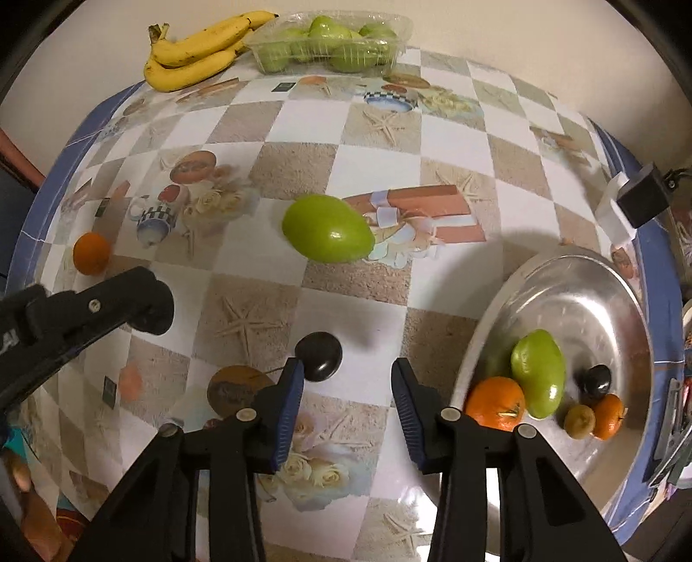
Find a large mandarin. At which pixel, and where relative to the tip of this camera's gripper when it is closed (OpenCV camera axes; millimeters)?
(495, 402), offset (78, 18, -15)

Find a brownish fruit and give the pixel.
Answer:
(580, 419)

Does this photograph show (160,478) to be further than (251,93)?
No

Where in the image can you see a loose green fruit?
[328,228]

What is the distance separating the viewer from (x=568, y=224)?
0.17m

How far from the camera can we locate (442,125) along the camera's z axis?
0.631 ft

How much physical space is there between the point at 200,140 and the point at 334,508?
12.81 inches

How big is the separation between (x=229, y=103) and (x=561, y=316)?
37.1cm

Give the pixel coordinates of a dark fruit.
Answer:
[595,380]

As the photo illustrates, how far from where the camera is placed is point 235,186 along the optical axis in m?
0.18

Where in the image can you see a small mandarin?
(608, 415)

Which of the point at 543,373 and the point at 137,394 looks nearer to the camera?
the point at 543,373

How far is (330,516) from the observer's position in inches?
4.96

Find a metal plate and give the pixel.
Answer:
(584,280)

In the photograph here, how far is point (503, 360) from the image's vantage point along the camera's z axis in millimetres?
144

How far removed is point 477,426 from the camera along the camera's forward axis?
0.07 m

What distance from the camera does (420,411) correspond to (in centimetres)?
8.1

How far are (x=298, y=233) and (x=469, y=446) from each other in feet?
0.41

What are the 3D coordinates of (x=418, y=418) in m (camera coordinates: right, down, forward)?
(0.024, 0.040, 0.078)

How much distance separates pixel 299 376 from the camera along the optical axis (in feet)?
0.36

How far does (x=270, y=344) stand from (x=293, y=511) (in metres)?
0.11

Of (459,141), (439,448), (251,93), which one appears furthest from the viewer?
(251,93)

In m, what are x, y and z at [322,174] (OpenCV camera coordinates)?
(-0.017, -0.091, 0.182)
